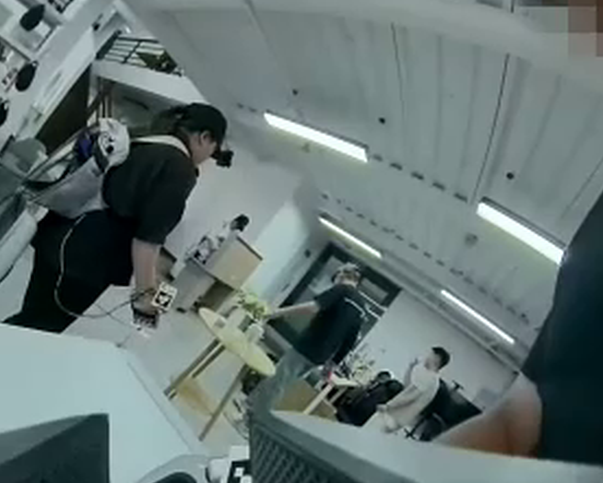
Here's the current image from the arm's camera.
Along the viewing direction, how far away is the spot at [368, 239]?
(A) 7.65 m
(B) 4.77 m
(B)
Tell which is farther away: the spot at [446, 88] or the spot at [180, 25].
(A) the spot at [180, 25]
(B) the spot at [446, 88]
(A)
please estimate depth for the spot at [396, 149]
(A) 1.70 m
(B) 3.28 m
(B)
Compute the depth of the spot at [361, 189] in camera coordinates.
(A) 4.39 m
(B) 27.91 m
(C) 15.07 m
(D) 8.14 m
(A)
